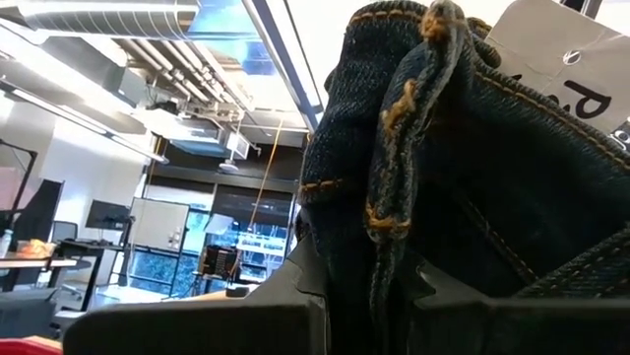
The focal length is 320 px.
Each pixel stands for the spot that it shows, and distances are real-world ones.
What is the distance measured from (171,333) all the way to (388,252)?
0.159 feet

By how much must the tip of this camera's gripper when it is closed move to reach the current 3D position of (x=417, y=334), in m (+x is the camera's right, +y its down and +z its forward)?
(0.007, 0.007, -0.056)

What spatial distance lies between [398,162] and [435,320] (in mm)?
34

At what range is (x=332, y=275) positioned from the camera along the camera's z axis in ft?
0.23

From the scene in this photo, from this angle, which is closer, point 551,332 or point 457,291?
point 551,332

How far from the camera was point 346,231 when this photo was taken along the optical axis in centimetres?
7.7

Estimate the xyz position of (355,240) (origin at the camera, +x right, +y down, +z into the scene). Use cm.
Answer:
(0.9, 1.4, 7.6)

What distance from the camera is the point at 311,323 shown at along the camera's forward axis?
0.116 ft

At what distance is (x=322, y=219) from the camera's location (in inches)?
3.11

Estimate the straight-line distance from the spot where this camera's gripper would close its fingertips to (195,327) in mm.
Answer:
78

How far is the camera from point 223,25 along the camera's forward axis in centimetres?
174.6

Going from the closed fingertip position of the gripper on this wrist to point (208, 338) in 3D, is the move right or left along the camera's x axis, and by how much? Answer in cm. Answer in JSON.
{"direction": "left", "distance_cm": 2.3}

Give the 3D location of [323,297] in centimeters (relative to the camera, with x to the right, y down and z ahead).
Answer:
(0.1, 2.2, 5.9)

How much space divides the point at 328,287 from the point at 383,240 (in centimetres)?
1.7

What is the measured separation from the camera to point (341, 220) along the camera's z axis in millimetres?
78

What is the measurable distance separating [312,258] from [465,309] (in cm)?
4.1

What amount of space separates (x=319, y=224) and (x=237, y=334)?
4.5 cm

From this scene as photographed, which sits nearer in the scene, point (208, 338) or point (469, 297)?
point (208, 338)

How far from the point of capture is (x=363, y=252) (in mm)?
75

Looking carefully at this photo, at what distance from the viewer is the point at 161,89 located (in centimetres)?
303.5

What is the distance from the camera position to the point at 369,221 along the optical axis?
72mm

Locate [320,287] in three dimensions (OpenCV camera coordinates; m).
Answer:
(0.000, 0.021, 0.062)

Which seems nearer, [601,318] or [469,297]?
[601,318]

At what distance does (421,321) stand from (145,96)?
334.4 cm
